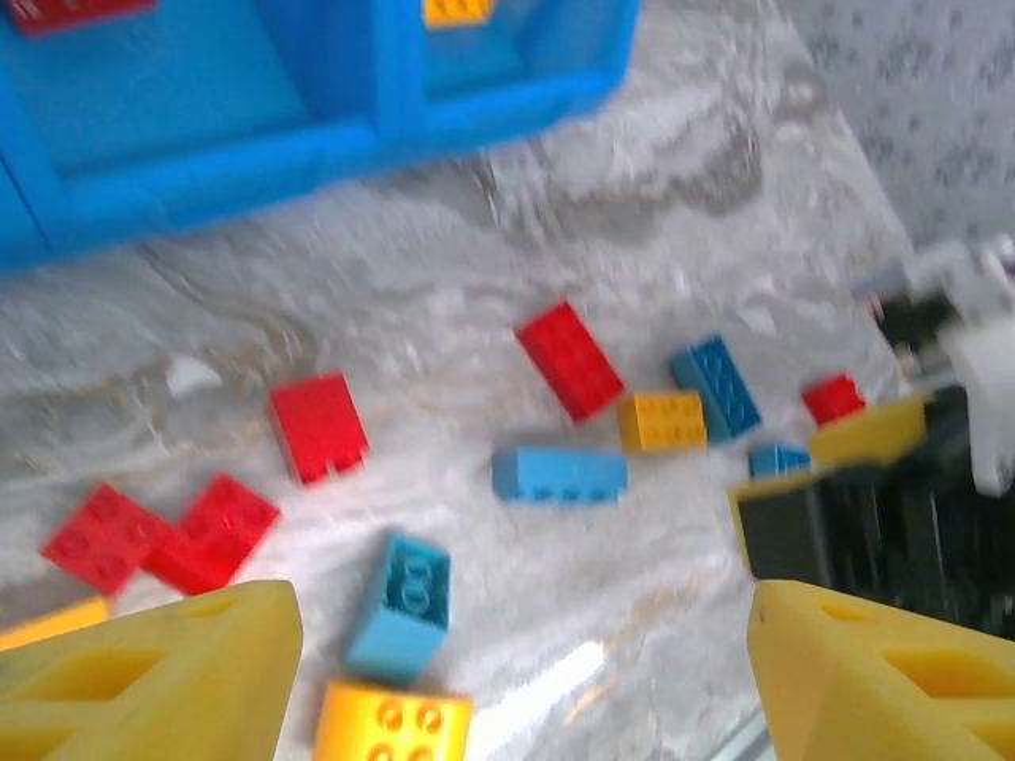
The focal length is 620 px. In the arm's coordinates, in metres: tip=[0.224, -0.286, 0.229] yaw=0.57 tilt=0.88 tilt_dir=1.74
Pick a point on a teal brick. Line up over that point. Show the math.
Teal brick: at (400, 603)
Where the gripper would land: (320, 606)
Offset right in the image ≈ 0.029 m
Offset up in the image ≈ 0.002 m
Image right, in the arm's axes = (cos(yaw), sin(yaw)) = (cos(0.57), sin(0.57)) = (0.842, 0.540)
Image up, in the arm's axes = (-sin(yaw), cos(yaw)) = (-0.540, 0.842)
Move = offset right × image right + offset up × image up = 0.029 × (0.842, 0.540) + 0.002 × (-0.540, 0.842) = (0.023, 0.017) m
Target = tip + move = (0.224, -0.286) + (0.023, 0.017) = (0.247, -0.269) m
Length of the move = √(0.023² + 0.017²) = 0.029 m
Lined up already (within 0.02 m)? 0.029 ≥ 0.02, so no
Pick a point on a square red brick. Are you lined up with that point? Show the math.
Square red brick: at (319, 425)
Where the gripper would land: (320, 606)
Offset right in the image ≈ -0.012 m
Offset up in the image ≈ 0.073 m
Image right, in the arm's axes = (cos(yaw), sin(yaw)) = (cos(0.57), sin(0.57)) = (0.842, 0.540)
Image up, in the arm's axes = (-sin(yaw), cos(yaw)) = (-0.540, 0.842)
Move = offset right × image right + offset up × image up = -0.012 × (0.842, 0.540) + 0.073 × (-0.540, 0.842) = (-0.050, 0.055) m
Target = tip + move = (0.224, -0.286) + (-0.050, 0.055) = (0.174, -0.231) m
Length of the move = √((-0.050)² + 0.055²) = 0.074 m
Lined up (within 0.02 m)? 0.074 ≥ 0.02, so no
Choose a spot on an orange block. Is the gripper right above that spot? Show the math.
Orange block: at (392, 728)
Where the gripper would land: (320, 606)
Offset right in the image ≈ 0.025 m
Offset up in the image ≈ -0.044 m
Image right, in the arm's axes = (cos(yaw), sin(yaw)) = (cos(0.57), sin(0.57)) = (0.842, 0.540)
Image up, in the arm's axes = (-sin(yaw), cos(yaw)) = (-0.540, 0.842)
Move = offset right × image right + offset up × image up = 0.025 × (0.842, 0.540) + (-0.044) × (-0.540, 0.842) = (0.045, -0.024) m
Target = tip + move = (0.224, -0.286) + (0.045, -0.024) = (0.269, -0.310) m
Length of the move = √(0.045² + (-0.024)²) = 0.051 m
Lined up (within 0.02 m)? 0.051 ≥ 0.02, so no
